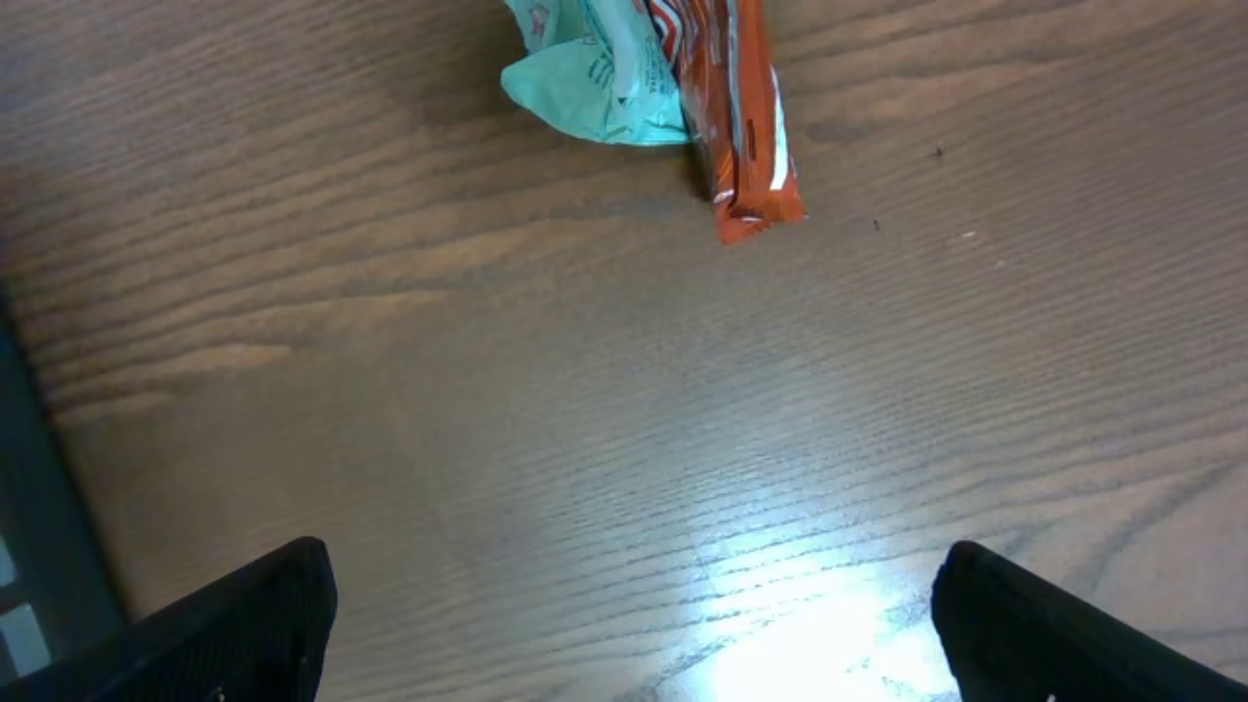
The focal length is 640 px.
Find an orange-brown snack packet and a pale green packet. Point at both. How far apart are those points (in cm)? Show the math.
Orange-brown snack packet: pixel (734, 149), depth ≈ 23.1 cm
Pale green packet: pixel (591, 80), depth ≈ 22.3 cm
Difference in the image plane ≈ 5.6 cm
Depth difference = 23.1 - 22.3 = 0.8 cm
Straight-line distance = sqrt(difference in the image plane^2 + depth difference^2) = sqrt(5.6^2 + 0.8^2) = 5.7 cm
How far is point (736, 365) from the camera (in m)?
0.27
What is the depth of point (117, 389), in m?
0.28
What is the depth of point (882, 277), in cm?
26.3
